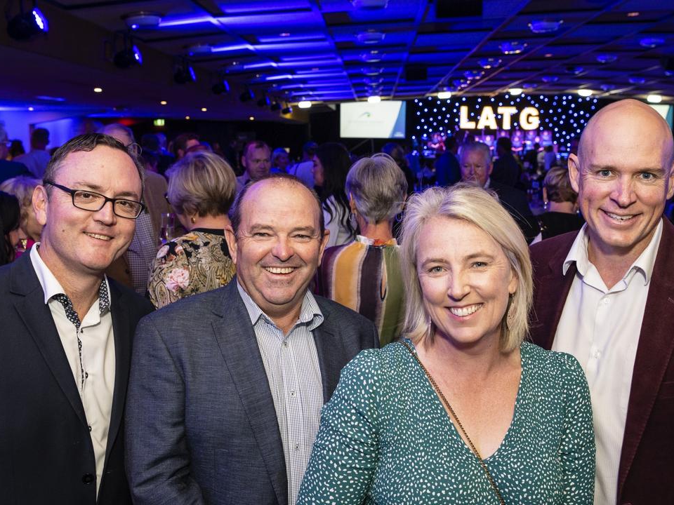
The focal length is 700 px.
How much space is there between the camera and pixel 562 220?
14.5 feet

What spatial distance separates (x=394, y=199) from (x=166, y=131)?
858 inches

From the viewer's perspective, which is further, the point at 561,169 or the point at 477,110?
the point at 477,110

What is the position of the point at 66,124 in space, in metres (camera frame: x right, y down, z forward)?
(-7.31, -3.46, 19.04)

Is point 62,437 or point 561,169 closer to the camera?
point 62,437

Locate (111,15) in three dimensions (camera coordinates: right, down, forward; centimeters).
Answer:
(-223, -235, 696)

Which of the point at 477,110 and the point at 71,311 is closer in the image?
the point at 71,311

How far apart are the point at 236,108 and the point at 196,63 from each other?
4719 millimetres

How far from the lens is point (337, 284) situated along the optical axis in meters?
2.86

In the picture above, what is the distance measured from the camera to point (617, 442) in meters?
1.77

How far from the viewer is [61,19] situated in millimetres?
6836

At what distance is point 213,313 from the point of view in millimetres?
1833

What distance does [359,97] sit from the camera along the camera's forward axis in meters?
20.4

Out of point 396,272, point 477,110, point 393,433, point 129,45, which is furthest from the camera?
point 477,110

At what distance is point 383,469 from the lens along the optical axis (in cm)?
148

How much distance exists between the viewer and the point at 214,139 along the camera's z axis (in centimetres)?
2404

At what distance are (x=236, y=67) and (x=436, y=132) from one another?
1194 centimetres

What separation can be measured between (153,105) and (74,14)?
788cm

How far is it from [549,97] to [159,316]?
2141 centimetres

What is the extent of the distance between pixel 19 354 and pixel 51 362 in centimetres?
7

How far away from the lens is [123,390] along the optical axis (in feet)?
5.87

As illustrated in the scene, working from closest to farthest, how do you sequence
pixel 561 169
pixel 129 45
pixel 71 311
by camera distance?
pixel 71 311
pixel 561 169
pixel 129 45

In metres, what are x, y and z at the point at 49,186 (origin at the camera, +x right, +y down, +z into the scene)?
(-0.74, -0.17, 1.81)
